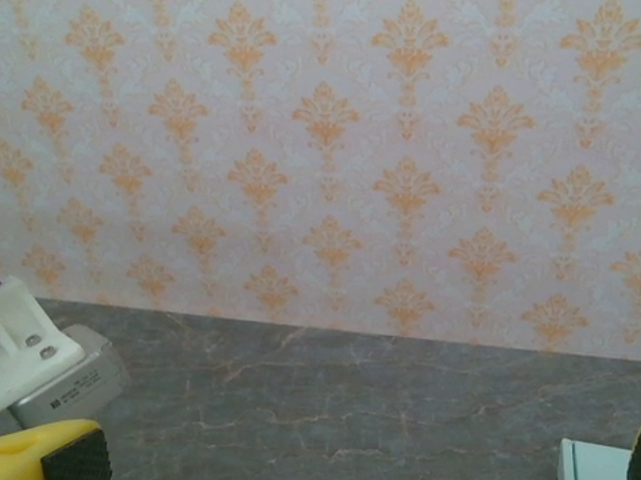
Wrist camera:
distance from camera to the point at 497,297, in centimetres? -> 49.1 centimetres
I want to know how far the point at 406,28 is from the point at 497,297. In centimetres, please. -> 25.6 centimetres
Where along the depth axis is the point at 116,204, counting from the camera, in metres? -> 0.572 metres
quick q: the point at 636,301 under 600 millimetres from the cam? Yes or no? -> Yes
